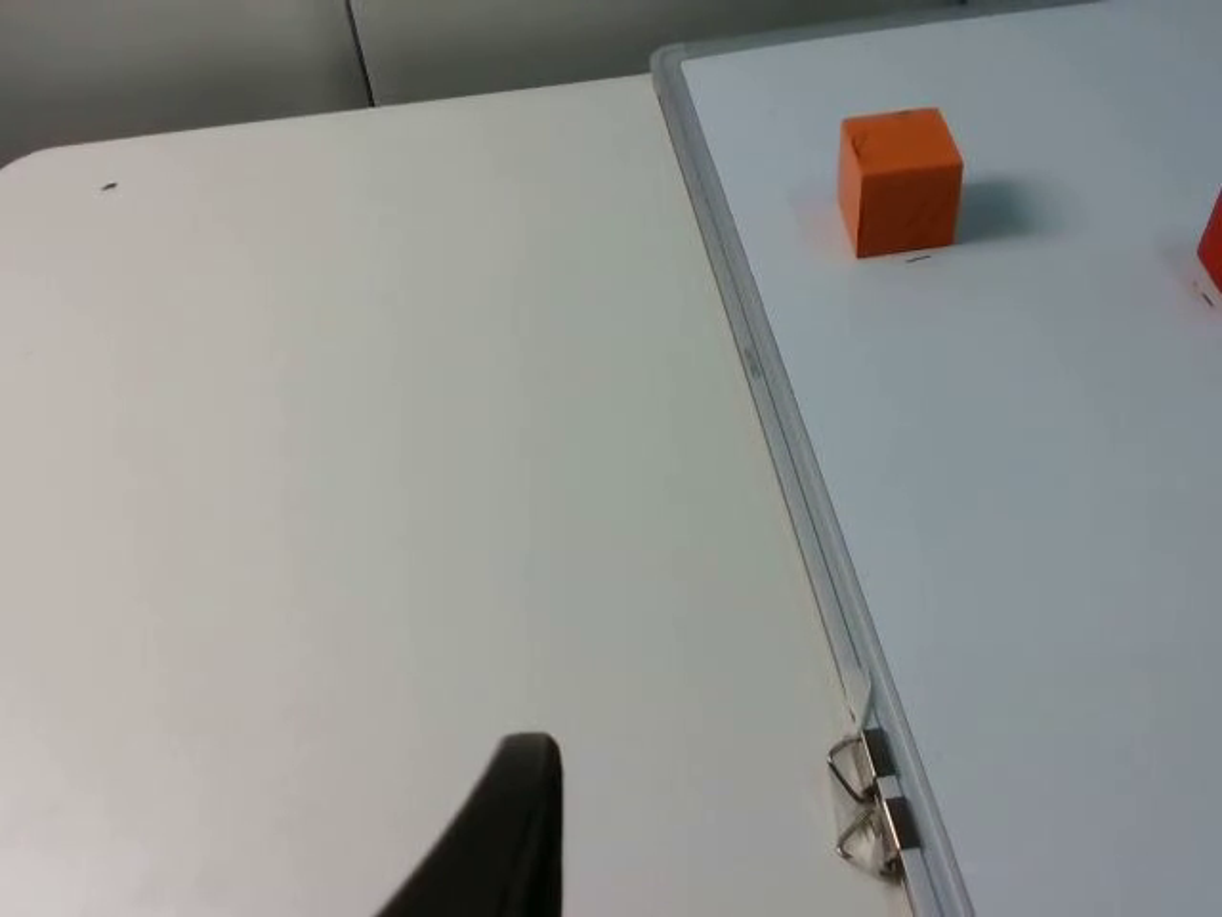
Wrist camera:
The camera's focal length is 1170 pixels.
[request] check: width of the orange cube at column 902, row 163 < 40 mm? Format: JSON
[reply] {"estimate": false}
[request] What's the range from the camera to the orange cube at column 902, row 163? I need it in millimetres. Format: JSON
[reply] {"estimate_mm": 566}
